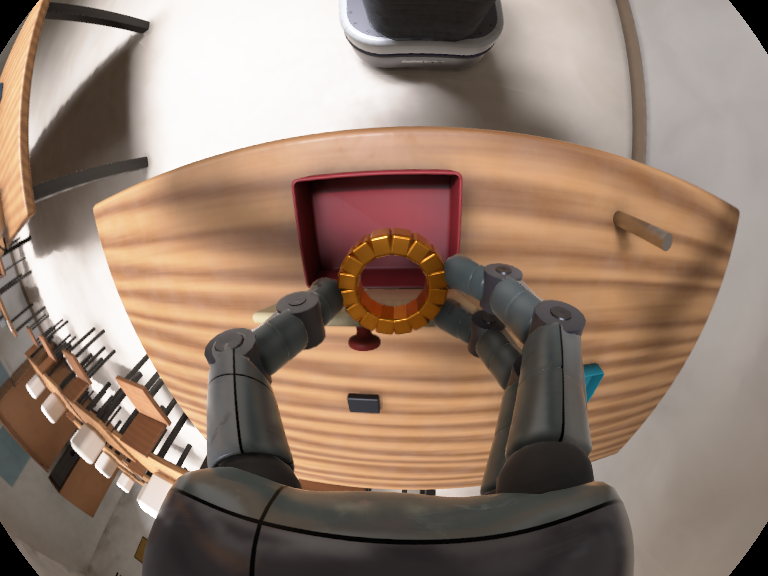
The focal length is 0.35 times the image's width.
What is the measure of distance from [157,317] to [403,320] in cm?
49.3

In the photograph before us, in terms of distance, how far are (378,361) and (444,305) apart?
26.1cm

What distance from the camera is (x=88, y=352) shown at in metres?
1.869

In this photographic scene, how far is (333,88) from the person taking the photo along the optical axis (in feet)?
2.582

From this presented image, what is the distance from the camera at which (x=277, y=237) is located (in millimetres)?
292

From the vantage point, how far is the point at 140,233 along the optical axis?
0.299 meters

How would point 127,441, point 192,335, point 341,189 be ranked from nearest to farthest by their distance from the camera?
point 341,189 < point 192,335 < point 127,441

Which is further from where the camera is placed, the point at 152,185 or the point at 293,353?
the point at 152,185

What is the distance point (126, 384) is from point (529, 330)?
1.952 meters

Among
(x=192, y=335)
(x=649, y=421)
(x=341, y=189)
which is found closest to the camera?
(x=341, y=189)

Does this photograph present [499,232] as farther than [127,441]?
No

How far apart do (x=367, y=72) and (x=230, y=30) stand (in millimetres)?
682

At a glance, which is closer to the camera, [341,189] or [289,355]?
[289,355]

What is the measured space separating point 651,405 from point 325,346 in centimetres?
82.9

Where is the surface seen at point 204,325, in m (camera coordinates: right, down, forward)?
(-0.288, 0.060, 0.367)

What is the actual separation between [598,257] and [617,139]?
105.9 centimetres

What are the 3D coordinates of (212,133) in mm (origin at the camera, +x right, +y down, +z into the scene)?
(-734, -661, 864)

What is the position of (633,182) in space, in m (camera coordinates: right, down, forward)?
(0.314, -0.133, 0.219)

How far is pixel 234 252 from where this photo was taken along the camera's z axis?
0.304 metres

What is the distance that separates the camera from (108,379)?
2.044m

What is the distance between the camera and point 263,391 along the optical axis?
0.067 metres

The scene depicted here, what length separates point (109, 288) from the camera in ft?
4.327

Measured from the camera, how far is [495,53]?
2.196 ft
